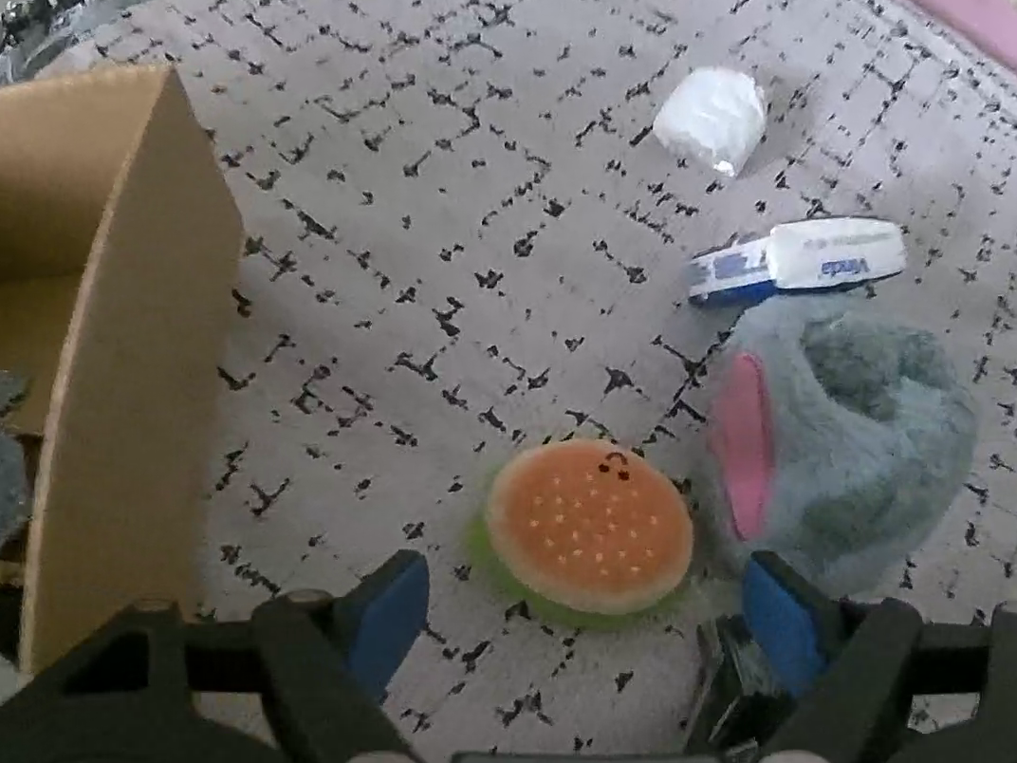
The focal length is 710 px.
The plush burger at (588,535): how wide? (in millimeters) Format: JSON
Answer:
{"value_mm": 58}
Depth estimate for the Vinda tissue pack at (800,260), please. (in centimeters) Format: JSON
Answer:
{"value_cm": 19.7}
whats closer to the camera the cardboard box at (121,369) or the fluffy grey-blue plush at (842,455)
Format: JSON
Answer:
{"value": "cardboard box"}
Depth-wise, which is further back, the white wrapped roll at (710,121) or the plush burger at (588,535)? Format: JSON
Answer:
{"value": "white wrapped roll"}
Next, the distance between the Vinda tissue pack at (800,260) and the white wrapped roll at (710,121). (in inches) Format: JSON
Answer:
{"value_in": 4.0}
